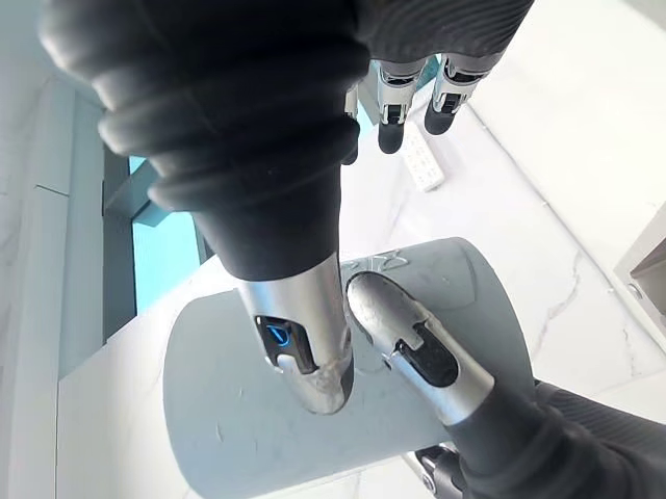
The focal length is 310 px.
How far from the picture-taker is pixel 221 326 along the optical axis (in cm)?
11.3

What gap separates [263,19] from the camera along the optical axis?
4.4cm

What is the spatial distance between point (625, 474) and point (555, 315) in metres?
0.657

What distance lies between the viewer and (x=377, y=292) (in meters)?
0.093

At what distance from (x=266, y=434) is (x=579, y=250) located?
676mm

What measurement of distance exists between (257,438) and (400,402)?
0.161 feet

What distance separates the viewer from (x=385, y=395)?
10.4 centimetres

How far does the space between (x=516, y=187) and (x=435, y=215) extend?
0.547 feet

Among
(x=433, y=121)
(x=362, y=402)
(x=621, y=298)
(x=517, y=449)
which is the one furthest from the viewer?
(x=621, y=298)

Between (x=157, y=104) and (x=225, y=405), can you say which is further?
(x=225, y=405)

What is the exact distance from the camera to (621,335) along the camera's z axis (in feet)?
1.773

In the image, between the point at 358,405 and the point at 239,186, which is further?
the point at 358,405

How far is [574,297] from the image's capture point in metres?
0.579

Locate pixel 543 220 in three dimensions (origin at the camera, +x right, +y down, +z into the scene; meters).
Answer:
(0.418, -0.079, 0.603)

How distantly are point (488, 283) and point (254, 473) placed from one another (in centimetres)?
10.5

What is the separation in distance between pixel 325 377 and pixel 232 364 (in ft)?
0.138

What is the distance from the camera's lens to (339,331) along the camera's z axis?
78mm

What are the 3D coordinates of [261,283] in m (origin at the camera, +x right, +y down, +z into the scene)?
(-0.013, 0.004, 0.066)

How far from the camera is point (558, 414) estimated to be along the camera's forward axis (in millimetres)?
71

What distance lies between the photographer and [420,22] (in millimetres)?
75

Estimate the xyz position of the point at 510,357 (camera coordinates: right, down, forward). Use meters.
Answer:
(0.062, 0.032, 0.106)

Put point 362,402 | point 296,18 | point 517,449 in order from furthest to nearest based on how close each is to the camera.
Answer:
1. point 362,402
2. point 517,449
3. point 296,18

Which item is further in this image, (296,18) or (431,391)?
(431,391)
